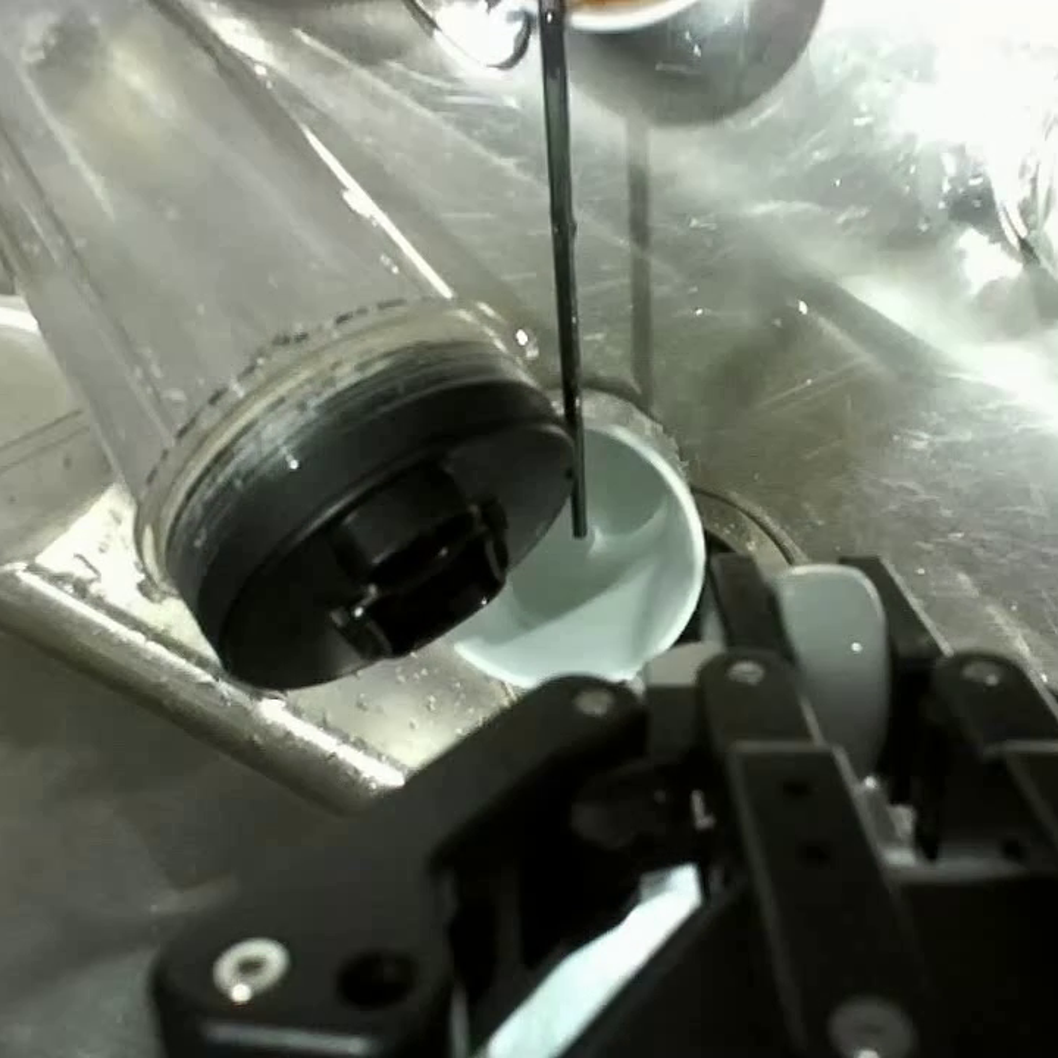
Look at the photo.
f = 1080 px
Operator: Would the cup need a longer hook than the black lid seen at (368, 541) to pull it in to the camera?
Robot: yes
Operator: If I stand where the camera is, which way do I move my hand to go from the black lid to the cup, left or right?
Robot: right
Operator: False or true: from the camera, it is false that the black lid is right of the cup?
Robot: true
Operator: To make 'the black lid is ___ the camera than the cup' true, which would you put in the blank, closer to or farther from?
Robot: closer to
